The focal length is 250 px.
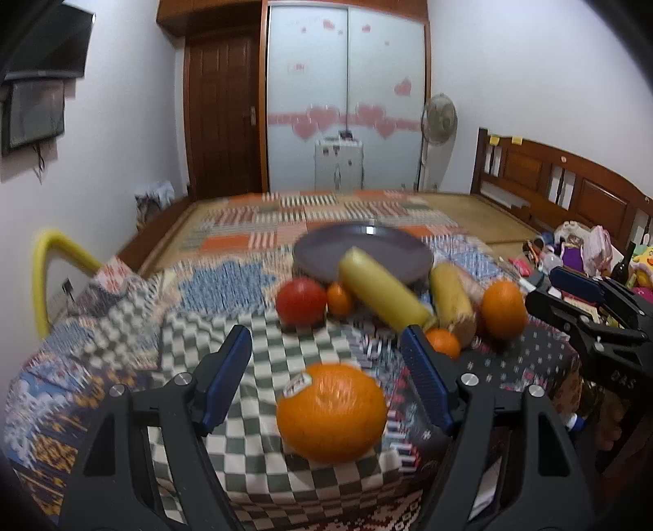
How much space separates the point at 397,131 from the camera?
2034 mm

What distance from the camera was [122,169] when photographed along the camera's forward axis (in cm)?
121.8

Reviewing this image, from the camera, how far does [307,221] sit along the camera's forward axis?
999 millimetres

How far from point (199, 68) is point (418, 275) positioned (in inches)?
118.29

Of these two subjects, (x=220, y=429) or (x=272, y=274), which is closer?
(x=220, y=429)

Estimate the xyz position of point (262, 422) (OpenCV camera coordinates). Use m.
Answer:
(-0.045, 0.112, 0.147)

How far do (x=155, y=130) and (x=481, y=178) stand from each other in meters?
2.752

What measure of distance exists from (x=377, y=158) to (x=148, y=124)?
2.114 m

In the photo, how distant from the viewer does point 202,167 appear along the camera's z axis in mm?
2412

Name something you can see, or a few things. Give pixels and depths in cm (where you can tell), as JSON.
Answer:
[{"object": "red tomato", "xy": [301, 301], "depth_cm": 22.9}, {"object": "small tangerine", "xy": [340, 299], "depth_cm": 24.5}, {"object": "purple plate", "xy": [363, 251]}]

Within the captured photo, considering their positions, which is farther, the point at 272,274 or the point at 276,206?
the point at 276,206

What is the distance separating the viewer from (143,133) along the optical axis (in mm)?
1450

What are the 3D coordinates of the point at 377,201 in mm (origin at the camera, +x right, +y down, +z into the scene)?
(264, -327, 1271)

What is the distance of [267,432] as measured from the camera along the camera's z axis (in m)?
0.141

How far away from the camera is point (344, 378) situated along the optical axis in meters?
0.131

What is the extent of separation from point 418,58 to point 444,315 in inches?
101.50

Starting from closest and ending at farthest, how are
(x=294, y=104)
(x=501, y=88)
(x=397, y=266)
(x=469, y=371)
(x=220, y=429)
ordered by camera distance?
(x=220, y=429), (x=469, y=371), (x=397, y=266), (x=501, y=88), (x=294, y=104)

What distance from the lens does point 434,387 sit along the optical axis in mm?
74
